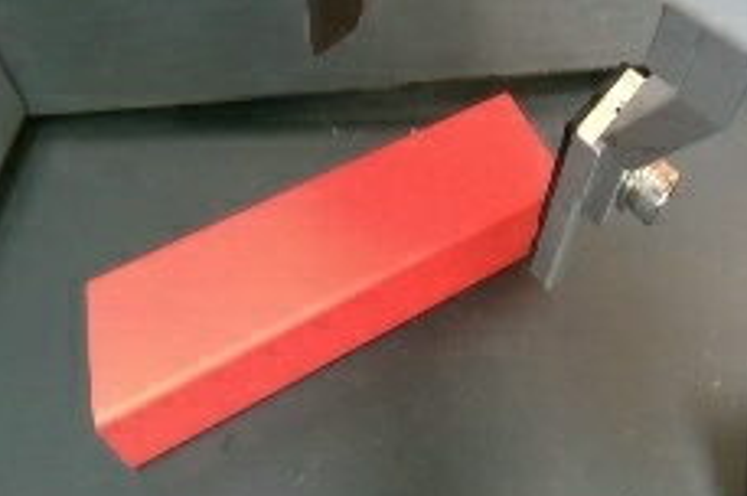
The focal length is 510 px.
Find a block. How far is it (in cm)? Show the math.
Position in the image: (210, 324)
Opposite edges: (93, 383), (548, 156)
Size in the image = sqrt((548 - 93)^2 + (383 - 156)^2) = 508 px
True size ≈ 14.7 cm
Depth = focal length * true size / size in the image = 510 * 14.7 / 508 = 14.8 cm
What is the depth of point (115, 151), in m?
0.22
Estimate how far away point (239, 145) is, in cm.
21.6
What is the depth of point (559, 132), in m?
0.22
